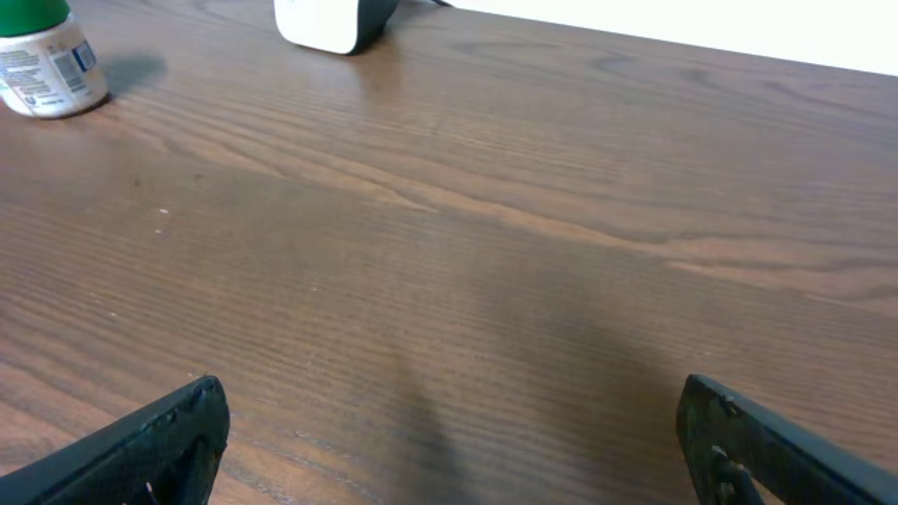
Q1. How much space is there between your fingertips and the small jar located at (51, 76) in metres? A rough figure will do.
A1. 0.41 meters.

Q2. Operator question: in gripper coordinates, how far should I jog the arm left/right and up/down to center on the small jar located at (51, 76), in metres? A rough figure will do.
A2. 0.29 meters to the left / 0.05 meters up.

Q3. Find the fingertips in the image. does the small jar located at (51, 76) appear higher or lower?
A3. Higher.

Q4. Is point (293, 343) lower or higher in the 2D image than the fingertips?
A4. Higher.

